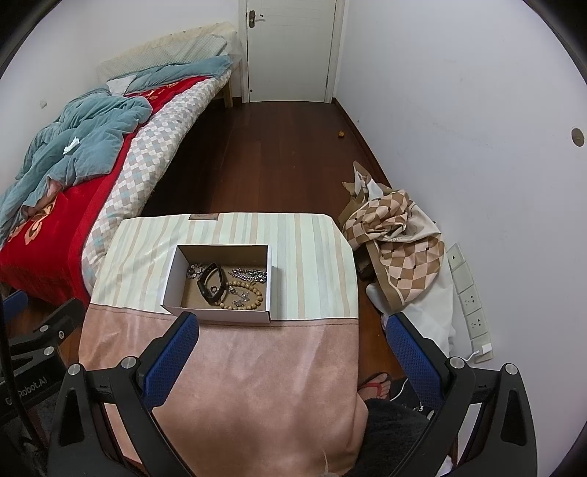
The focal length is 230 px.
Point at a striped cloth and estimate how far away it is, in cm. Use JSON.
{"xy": [314, 277], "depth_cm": 43.0}
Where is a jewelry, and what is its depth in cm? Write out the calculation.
Pixel: (243, 274)
Opposite edges: (230, 273), (266, 277)
Size in pixels = √((266 − 230)² + (277 − 273)²) = 36 px
Real size ≈ 7.1 cm
Distance = focal length × real size / size in pixels = 230 × 7.1 / 36 = 45.4 cm
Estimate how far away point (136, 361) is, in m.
0.063
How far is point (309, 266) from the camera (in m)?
0.444
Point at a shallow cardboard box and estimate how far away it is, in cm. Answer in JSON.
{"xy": [182, 295], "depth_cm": 39.3}
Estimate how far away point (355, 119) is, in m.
1.547
